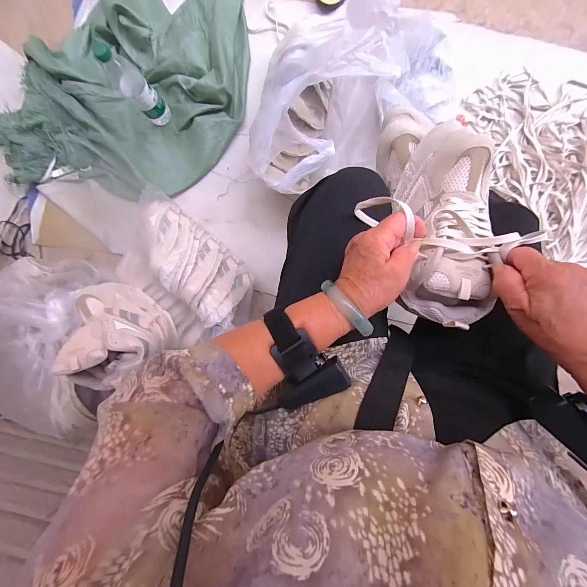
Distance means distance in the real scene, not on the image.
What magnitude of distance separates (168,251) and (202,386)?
0.498 meters

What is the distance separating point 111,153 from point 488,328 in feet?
3.158

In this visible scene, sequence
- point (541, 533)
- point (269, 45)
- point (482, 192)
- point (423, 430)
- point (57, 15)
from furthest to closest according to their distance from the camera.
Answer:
point (57, 15) → point (269, 45) → point (482, 192) → point (423, 430) → point (541, 533)

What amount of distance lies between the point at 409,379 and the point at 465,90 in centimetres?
81.8

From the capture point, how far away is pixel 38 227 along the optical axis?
83.0 centimetres

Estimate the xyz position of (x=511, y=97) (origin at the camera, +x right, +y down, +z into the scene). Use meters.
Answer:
(0.562, -0.505, 0.716)

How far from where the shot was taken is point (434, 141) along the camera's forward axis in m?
0.348

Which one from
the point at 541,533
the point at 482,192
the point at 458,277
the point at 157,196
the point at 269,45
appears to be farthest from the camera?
the point at 269,45

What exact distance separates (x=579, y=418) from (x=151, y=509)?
331 millimetres

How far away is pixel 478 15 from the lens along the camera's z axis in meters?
0.736

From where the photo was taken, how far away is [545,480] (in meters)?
0.202

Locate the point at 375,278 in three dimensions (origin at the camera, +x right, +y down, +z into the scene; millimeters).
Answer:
(72, -13, 244)

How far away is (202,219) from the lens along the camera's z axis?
782mm

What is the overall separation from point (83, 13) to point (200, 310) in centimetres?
95.3

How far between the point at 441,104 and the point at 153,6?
822mm

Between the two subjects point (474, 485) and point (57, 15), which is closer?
point (474, 485)

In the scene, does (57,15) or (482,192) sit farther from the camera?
(57,15)

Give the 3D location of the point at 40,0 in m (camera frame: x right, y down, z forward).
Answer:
(-0.797, -0.924, 0.877)

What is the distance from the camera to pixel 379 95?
469 millimetres

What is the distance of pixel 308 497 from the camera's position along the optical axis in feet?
0.530

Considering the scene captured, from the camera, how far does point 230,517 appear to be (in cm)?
16.2

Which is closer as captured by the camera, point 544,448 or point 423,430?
point 423,430

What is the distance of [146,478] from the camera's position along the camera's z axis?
17.1 cm
